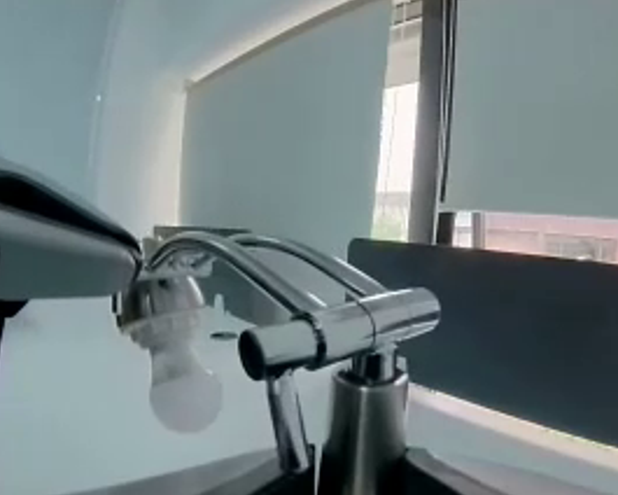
Checking point <94, 363> against point <602, 220>, the farther from the camera turns out to be point <94, 363>.
Of point <96, 64> and point <402, 33>, the one sitting further away is point <96, 64>.
Between point <549, 122> and point <176, 36>, the one more in the foreground is point <549, 122>.
Looking through the camera, point <131, 218> is about 169.2 cm away.
Point <602, 220> and point <176, 36> are 186.7 cm apart.
